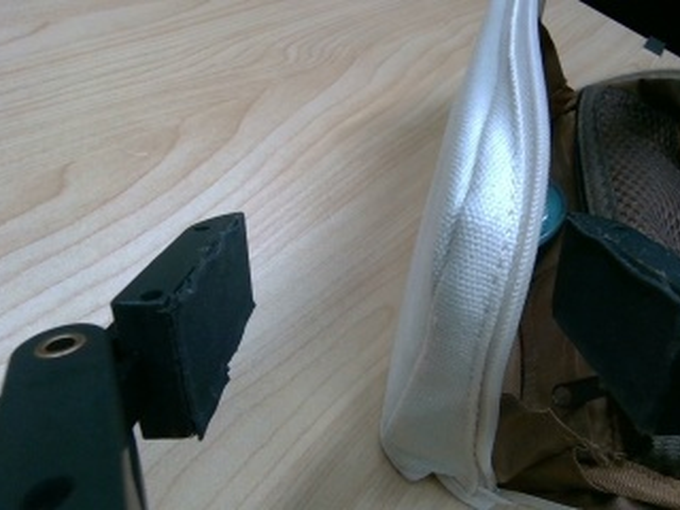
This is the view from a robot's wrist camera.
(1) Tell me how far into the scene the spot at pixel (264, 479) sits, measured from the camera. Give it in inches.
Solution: About 5.3 in.
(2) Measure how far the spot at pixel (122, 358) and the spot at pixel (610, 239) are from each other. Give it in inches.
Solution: approx 3.5 in
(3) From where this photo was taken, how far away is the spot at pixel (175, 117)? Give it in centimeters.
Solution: It's about 22.4 cm away.
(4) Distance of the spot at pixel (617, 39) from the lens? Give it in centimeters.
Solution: The camera is 46.5 cm from the spot at pixel (617, 39).
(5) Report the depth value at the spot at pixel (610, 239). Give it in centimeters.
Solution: About 8.6 cm from the camera.
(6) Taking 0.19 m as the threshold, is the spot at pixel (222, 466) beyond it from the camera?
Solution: no
